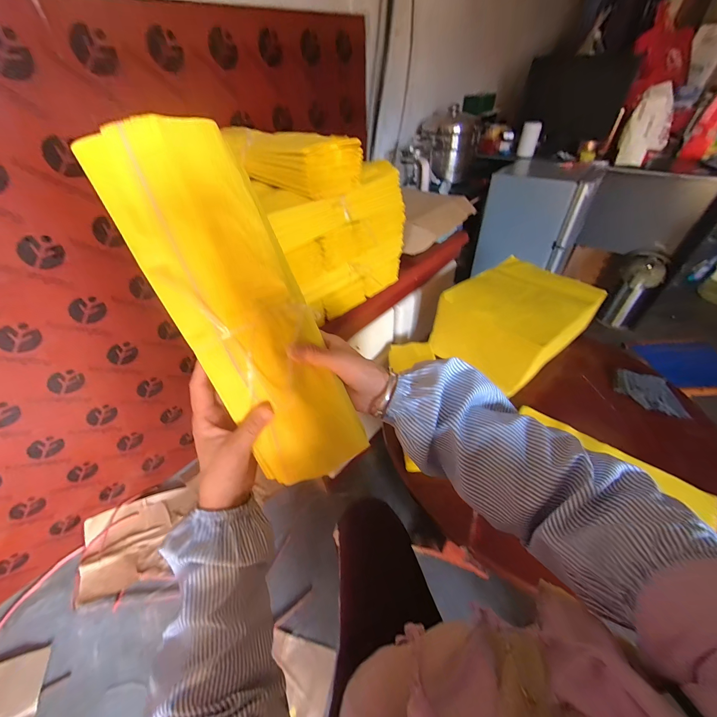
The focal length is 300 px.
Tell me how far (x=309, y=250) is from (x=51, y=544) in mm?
1240

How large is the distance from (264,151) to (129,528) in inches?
48.87

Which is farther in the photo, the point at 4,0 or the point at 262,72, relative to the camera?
the point at 262,72

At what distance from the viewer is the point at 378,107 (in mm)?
1137

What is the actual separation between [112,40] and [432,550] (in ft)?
4.722

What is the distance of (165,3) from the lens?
598 millimetres

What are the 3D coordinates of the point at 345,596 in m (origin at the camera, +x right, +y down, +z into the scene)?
(-0.022, 0.395, 0.502)

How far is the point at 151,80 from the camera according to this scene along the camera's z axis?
2.113ft

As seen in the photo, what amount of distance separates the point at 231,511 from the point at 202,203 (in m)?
0.304

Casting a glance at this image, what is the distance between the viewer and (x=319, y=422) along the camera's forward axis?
1.014 feet

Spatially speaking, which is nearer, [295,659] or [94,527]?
[295,659]

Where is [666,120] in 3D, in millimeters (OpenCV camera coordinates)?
(1282, -991, 1254)

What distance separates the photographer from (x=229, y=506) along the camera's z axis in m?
0.316

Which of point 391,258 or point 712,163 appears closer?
point 391,258

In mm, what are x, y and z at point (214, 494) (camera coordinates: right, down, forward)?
(-147, 140, 310)

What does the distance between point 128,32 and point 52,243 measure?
44.0 cm

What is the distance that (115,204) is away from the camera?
10.30 inches

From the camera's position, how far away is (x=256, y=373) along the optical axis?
294 mm

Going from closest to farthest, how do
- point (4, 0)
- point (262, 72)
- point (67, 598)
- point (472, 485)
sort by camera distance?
point (472, 485)
point (4, 0)
point (262, 72)
point (67, 598)

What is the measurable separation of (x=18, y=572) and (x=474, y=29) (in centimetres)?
275.8

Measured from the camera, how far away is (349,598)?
0.500 metres

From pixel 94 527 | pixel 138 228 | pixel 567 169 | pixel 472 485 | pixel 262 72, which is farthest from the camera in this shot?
pixel 567 169

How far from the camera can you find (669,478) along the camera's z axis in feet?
1.977
